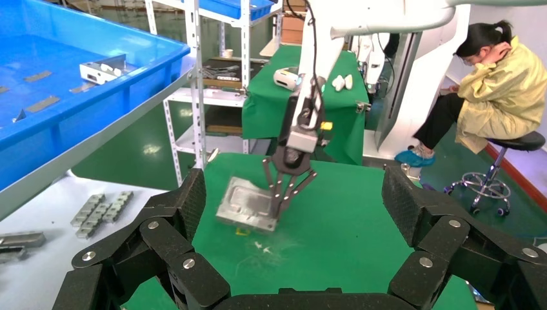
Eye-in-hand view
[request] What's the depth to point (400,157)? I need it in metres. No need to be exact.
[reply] around 2.0 metres
